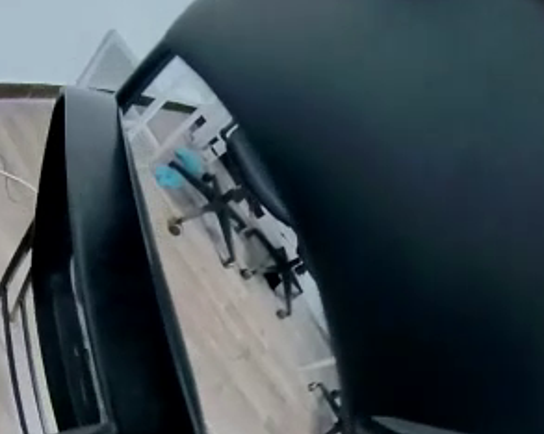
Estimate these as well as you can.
Q: More than 3 m between the camera and the spot at x=277, y=386?
A: no
Q: Measured from the camera, is the spot at x=212, y=249 farther than the spot at x=305, y=336?
A: no
Q: distance from camera to the spot at x=6, y=114, in metres?
A: approximately 0.82 m
